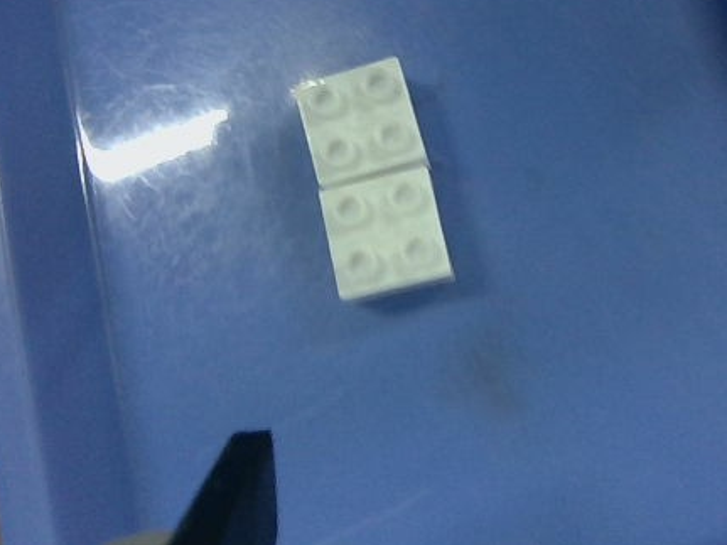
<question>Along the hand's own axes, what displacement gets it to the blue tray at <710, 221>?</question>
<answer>Right by 0.066 m; up by 0.032 m; forward by 0.079 m</answer>
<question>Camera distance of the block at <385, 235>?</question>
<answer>0.219 m</answer>
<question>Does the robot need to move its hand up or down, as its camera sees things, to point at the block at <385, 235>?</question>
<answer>Up</answer>
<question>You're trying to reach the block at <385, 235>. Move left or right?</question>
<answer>Left</answer>
